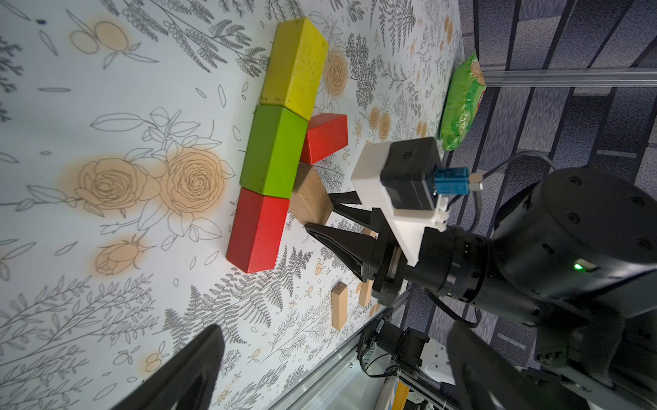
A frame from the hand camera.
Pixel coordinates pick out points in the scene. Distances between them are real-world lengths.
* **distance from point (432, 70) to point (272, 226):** 0.477 m
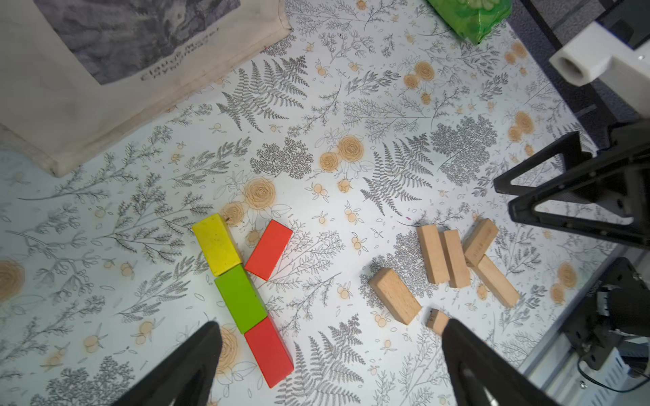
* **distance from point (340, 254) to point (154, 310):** 0.217 m
